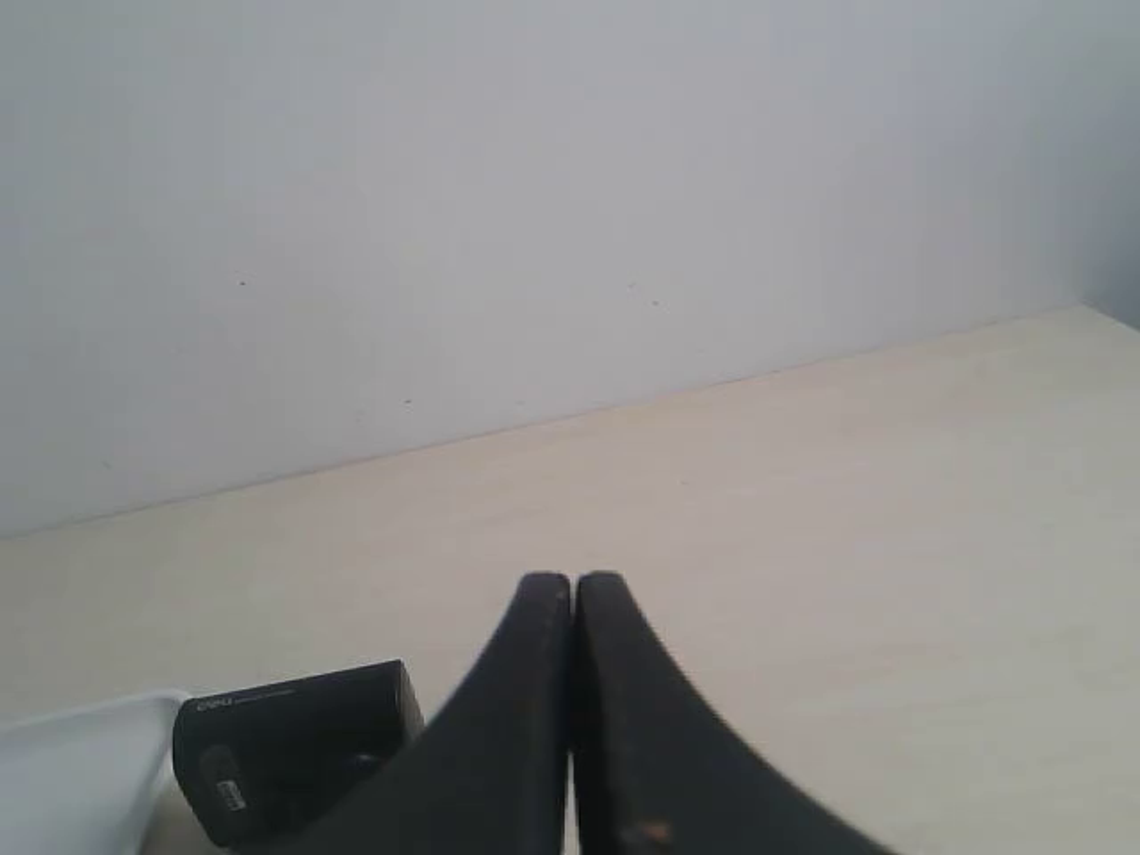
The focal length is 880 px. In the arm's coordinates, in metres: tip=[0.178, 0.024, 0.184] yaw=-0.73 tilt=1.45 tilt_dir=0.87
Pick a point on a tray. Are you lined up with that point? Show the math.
Tray: pixel (81, 775)
Spot straight below the gripper: below the picture
Gap right in the picture ≈ -0.300 m
Gap up in the picture ≈ 0.215 m
Picture right, in the arm's axes = (cos(yaw), sin(yaw)) = (cos(-0.73), sin(-0.73)) = (0.745, -0.667)
Picture up, in the arm's axes = (-sin(yaw), cos(yaw)) = (0.667, 0.745)
Move = gap right × picture right + gap up × picture up = -0.300 × (0.745, -0.667) + 0.215 × (0.667, 0.745) = (-0.080, 0.360) m
Target = tip + move = (0.178, 0.024) + (-0.080, 0.360) = (0.098, 0.384) m
Length of the move = √((-0.080)² + 0.360²) = 0.369 m
Lined up (within 0.02 m)? 0.369 ≥ 0.02, so no
